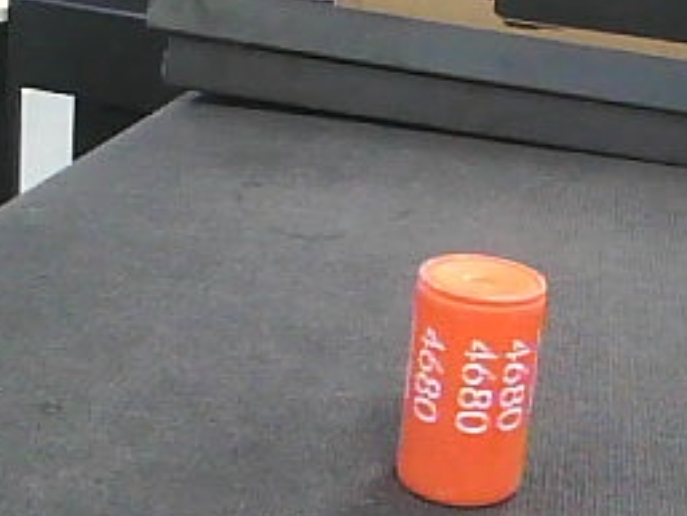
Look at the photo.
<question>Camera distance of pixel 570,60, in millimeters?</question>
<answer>Roughly 904 millimeters from the viewpoint.</answer>
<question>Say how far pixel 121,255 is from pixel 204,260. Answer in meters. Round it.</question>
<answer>It comes to 0.04 meters.</answer>
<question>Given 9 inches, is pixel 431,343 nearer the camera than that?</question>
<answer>No</answer>
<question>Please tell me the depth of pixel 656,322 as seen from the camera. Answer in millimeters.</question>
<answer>Its depth is about 635 millimeters.</answer>
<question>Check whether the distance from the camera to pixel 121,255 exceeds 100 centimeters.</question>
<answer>No</answer>
